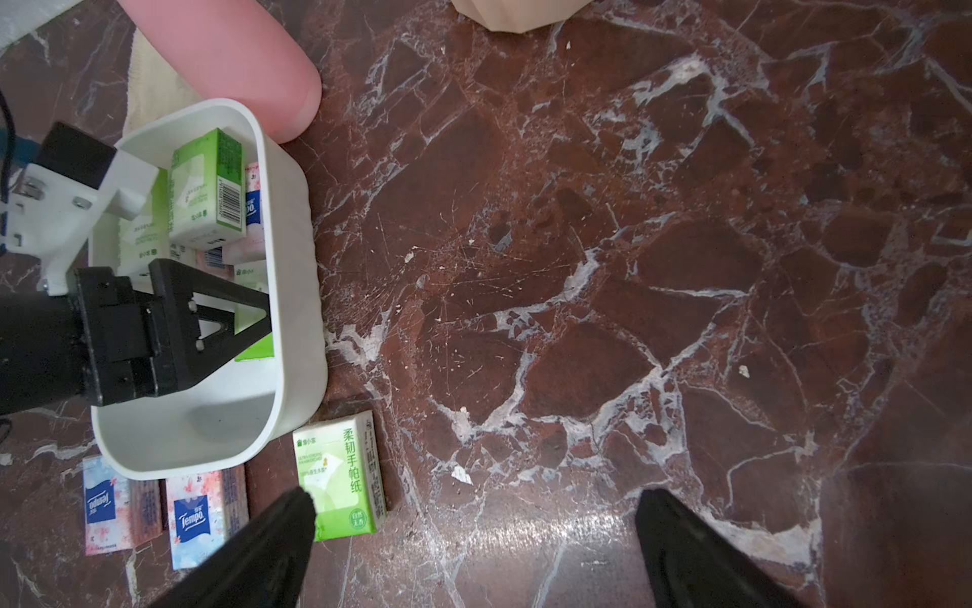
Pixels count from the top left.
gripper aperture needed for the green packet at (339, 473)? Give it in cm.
5.7 centimeters.

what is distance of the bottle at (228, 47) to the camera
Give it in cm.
23.9 centimeters.

